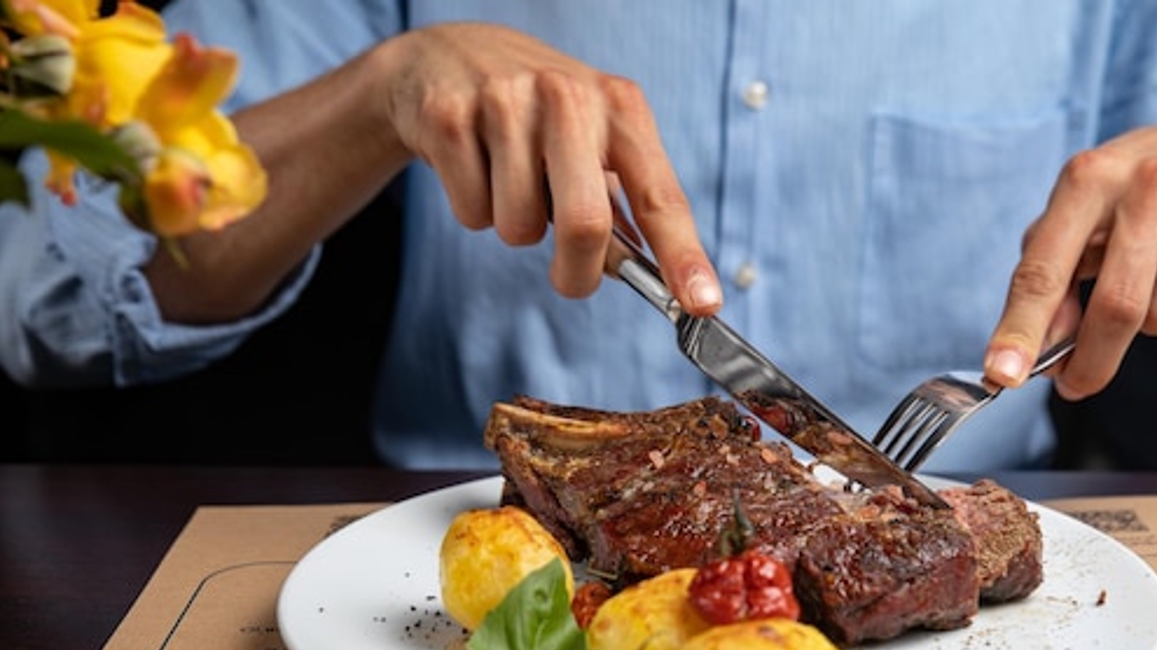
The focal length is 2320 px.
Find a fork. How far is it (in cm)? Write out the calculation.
Position in the image: (945, 410)
Edges: (880, 447), (1074, 337)
Size in the image = sqrt((1074 - 880)^2 + (447 - 337)^2) = 223 px
Physical size: about 7.8 cm
Distance = focal length * physical size / size in the image = 2320 * 7.8 / 223 = 81.1 cm
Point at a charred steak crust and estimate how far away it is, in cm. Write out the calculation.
Position in the image: (793, 515)
Edges: (485, 440), (1031, 585)
Size in the image = sqrt((1031 - 485)^2 + (585 - 440)^2) = 565 px
Physical size: about 18.6 cm
Distance = focal length * physical size / size in the image = 2320 * 18.6 / 565 = 76.4 cm
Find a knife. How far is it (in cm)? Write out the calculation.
Position in the image: (763, 382)
Edges: (608, 256), (945, 506)
Size in the image = sqrt((945 - 608)^2 + (506 - 256)^2) = 420 px
Physical size: about 14.5 cm
Distance = focal length * physical size / size in the image = 2320 * 14.5 / 420 = 80.1 cm
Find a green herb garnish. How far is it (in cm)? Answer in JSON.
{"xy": [534, 648], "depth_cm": 65.9}
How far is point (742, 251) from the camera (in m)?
1.08
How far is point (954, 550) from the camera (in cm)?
72.8
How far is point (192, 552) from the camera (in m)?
0.83
